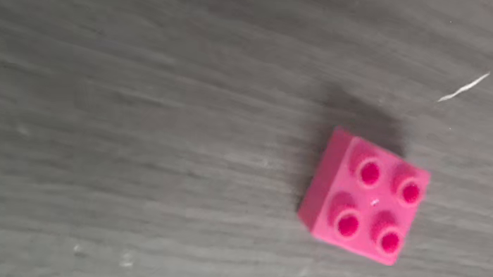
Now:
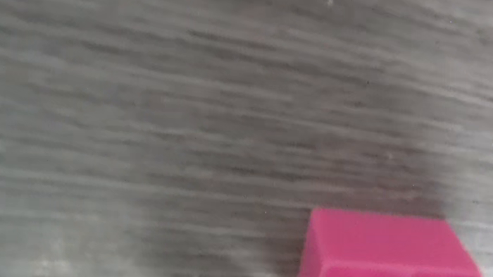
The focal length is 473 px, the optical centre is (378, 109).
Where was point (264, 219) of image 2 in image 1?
[310, 128]
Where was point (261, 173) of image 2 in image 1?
[312, 98]
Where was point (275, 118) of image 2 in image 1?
[323, 65]
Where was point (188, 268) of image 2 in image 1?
[263, 155]
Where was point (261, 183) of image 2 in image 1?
[311, 104]
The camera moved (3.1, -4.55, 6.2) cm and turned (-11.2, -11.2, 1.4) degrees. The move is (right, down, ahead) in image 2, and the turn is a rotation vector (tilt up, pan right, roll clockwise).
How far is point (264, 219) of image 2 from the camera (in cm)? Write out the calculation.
In image 1: (310, 128)
Lens distortion: small, but non-square pixels can throw off triangulation
Depth: about 9.5 cm
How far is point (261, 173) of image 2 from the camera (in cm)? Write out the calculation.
In image 1: (312, 98)
Lens distortion: small
Without the rotation = (312, 98) rotated by (11.2, 11.2, -1.4) degrees = (403, 5)
Parallax in y = 5 - 173 = -168 px
Pixels from centre = 5 - 109 = -104 px
Depth = (focal length * move down - pixels from centre * move ahead) / parallax = (473 * (-4.55) - (-104) * 6.2) / (-168) = (-2152.15 - (-644.8)) / (-168) = -1507.35 / (-168) = 9.0 cm
